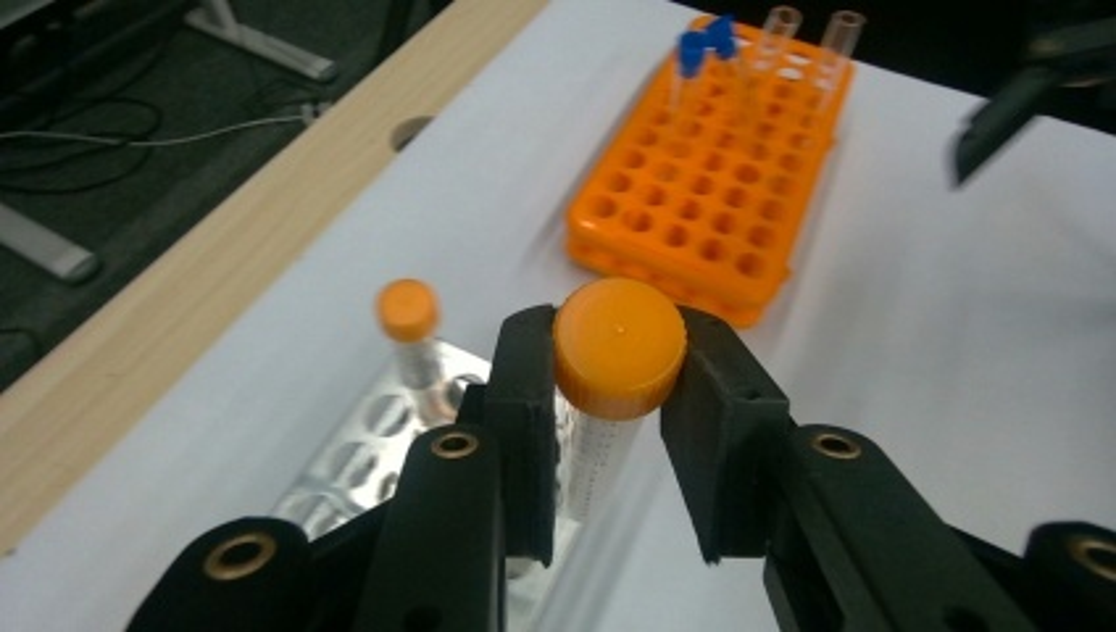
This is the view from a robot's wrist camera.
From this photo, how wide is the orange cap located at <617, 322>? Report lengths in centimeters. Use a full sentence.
The estimated width of the orange cap located at <617, 322> is 2.0 centimeters.

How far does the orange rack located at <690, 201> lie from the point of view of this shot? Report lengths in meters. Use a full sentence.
The camera sees the orange rack located at <690, 201> at a depth of 0.334 meters.

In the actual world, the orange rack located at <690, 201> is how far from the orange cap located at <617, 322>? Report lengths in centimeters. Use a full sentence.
The distance of the orange rack located at <690, 201> from the orange cap located at <617, 322> is about 26.2 centimeters.

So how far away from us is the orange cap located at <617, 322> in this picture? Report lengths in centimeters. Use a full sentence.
The orange cap located at <617, 322> is at a depth of 9.1 centimeters.

